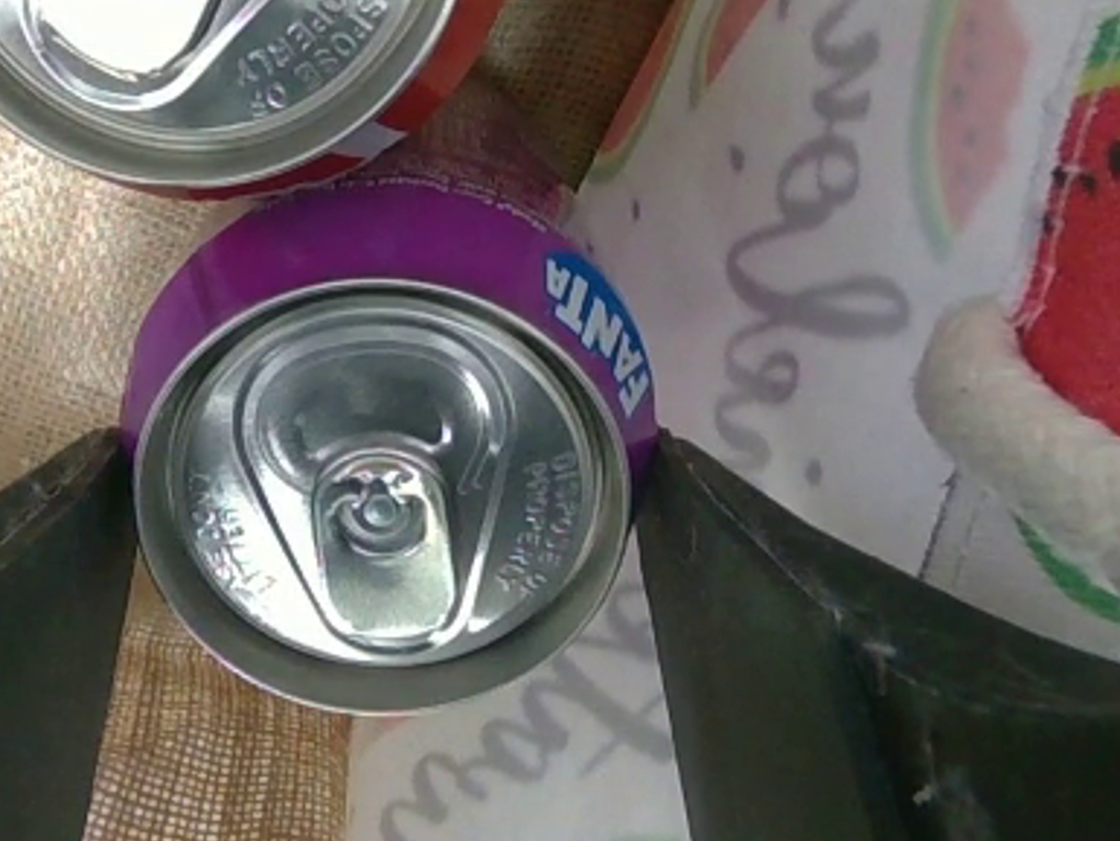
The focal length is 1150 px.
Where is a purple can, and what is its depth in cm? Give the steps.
Location: (391, 429)
Edge pixels: (152, 572), (625, 309)
Apparent size = √((625 − 152)² + (572 − 309)²) = 541 px
Physical size ≈ 6.2 cm
Depth = focal length × physical size ÷ apparent size = 1150 × 6.2 ÷ 541 = 13.2 cm
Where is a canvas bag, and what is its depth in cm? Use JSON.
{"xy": [222, 775], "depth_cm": 21.9}
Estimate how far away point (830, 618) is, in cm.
8.6
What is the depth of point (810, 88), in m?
0.140
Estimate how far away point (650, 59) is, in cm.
20.6
